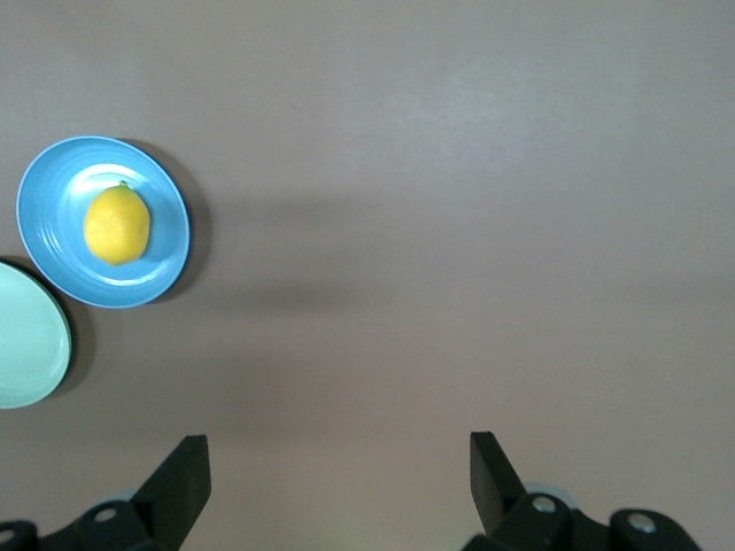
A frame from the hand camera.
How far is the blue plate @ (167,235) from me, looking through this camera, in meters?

0.517 meters

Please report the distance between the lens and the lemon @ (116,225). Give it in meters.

0.464 meters

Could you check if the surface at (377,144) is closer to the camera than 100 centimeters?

yes

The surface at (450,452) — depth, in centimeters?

58.8 centimeters

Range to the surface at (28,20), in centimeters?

47.2 centimeters

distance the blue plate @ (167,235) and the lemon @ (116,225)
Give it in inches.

2.4 inches

